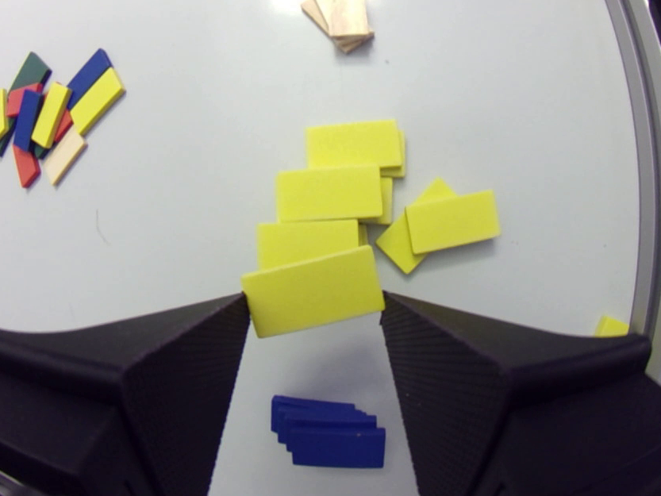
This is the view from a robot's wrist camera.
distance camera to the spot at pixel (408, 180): 6.4 inches.
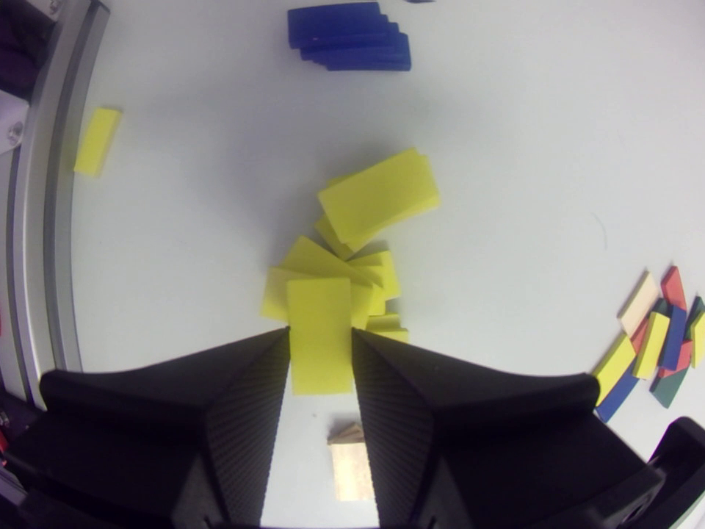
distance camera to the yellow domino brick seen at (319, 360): 5.1 inches.
